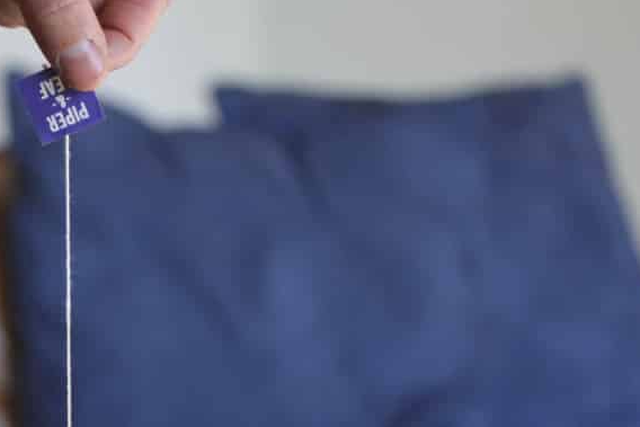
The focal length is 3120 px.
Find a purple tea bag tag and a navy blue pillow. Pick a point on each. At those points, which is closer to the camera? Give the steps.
Purple tea bag tag: at (58, 106), depth ≈ 101.6 cm
Navy blue pillow: at (264, 347), depth ≈ 216.2 cm
Compare the depths: 101.6 < 216.2
Answer: purple tea bag tag
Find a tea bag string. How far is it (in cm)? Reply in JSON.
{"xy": [68, 314], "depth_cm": 102.0}
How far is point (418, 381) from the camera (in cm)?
229.1
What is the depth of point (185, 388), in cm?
209.6
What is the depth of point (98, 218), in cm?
208.7
